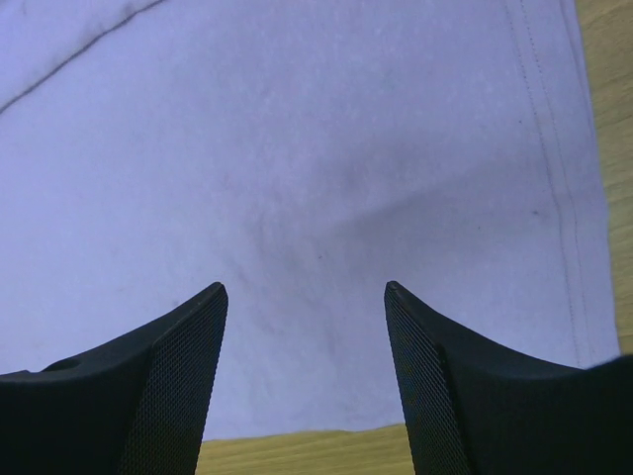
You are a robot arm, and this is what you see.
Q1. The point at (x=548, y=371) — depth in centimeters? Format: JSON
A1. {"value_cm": 6.6}

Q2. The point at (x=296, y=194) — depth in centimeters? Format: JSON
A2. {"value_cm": 22.5}

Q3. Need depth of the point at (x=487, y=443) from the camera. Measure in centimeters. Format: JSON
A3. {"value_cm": 6.2}

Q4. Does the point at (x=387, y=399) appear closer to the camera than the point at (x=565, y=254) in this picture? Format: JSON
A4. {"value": false}

